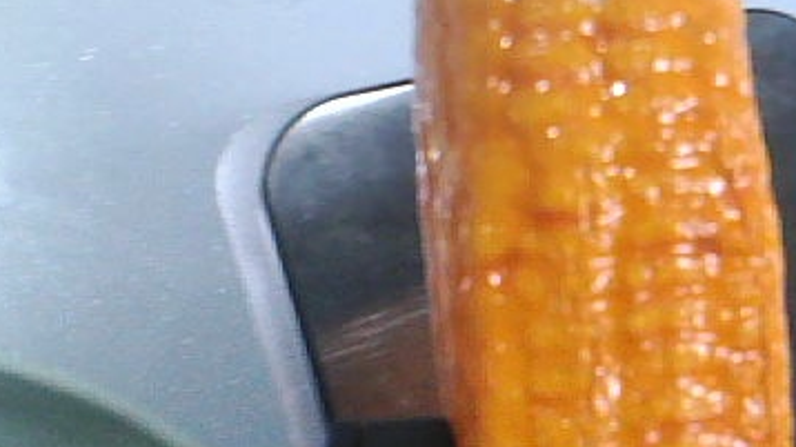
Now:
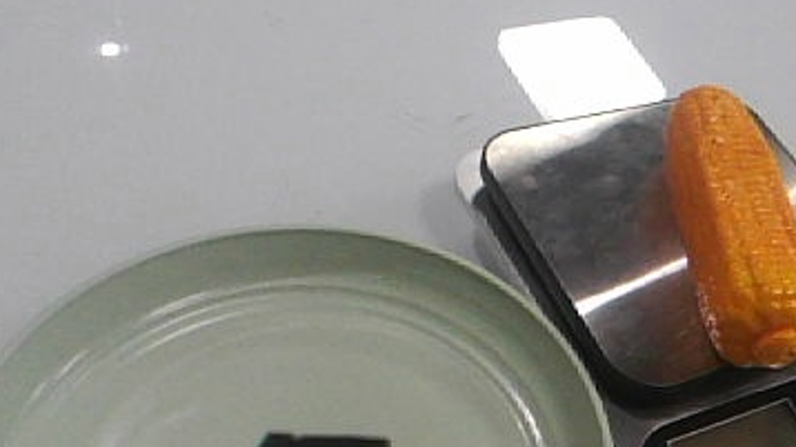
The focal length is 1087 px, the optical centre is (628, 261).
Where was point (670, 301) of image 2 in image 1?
out of view
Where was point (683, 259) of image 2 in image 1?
out of view
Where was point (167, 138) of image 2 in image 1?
out of view
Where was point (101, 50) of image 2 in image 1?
out of view
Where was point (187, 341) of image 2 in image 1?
out of view
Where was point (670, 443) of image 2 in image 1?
out of view
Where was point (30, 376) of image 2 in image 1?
out of view
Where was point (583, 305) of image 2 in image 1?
out of view
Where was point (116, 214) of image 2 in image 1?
out of view
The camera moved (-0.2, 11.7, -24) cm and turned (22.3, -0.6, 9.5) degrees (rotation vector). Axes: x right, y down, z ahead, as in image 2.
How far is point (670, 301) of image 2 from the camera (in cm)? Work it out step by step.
In image 1: out of view, so can't triangulate
Estimated depth ≈ 40.6 cm
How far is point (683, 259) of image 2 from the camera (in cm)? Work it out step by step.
In image 1: out of view, so can't triangulate
Estimated depth ≈ 42.3 cm
